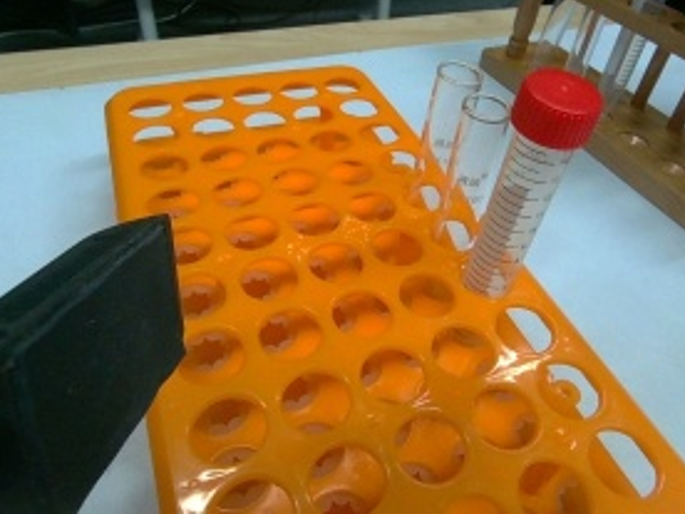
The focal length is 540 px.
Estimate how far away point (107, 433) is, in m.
0.068
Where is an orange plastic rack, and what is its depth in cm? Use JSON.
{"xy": [371, 393], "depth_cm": 14.5}
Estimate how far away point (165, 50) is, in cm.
41.6
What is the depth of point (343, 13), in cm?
201.3
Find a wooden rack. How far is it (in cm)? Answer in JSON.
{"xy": [678, 167], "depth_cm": 31.4}
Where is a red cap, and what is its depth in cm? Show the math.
Pixel: (557, 103)
Edges: (517, 96), (594, 122)
Size in pixels = sqrt((594 - 517)^2 + (122 - 96)^2) = 81 px
Physical size ≈ 2.0 cm
Distance = focal length * physical size / size in pixels = 540 * 2.0 / 81 = 13.3 cm
